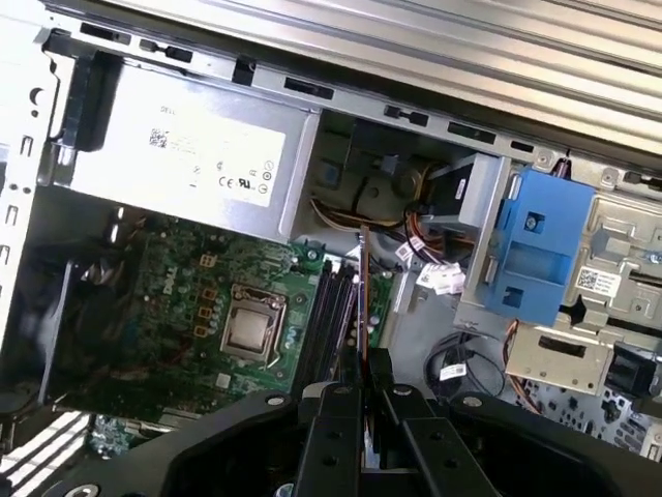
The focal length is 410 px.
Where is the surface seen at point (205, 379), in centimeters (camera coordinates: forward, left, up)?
(39.0, 12.1, -12.1)

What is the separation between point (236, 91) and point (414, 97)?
0.099 meters

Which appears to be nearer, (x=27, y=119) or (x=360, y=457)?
(x=360, y=457)

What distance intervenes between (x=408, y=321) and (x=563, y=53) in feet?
0.855

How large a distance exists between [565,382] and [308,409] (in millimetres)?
196

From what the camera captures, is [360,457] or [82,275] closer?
[360,457]

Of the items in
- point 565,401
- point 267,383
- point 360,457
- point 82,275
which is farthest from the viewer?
point 267,383

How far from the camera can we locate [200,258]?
380mm

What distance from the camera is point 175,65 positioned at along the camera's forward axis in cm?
21.9

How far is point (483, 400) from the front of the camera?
0.373 feet

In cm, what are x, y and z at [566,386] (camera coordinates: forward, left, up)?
(24.2, -14.0, -8.0)

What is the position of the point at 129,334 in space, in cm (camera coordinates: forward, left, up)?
(38.4, 19.1, -7.7)

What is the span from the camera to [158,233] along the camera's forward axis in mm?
372

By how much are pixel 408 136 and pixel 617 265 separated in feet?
0.472

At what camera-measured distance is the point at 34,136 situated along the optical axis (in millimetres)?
215

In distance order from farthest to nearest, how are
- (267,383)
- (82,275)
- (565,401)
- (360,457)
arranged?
(267,383) → (565,401) → (82,275) → (360,457)

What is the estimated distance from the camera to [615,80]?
21.5cm

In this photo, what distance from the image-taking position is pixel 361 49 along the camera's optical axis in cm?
21.4

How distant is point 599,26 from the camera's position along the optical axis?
0.213 metres

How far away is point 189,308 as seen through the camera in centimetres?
38.4

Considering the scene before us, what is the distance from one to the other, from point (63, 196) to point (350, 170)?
23.1cm

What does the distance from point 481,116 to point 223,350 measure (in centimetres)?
29.4

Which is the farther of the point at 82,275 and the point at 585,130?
the point at 82,275
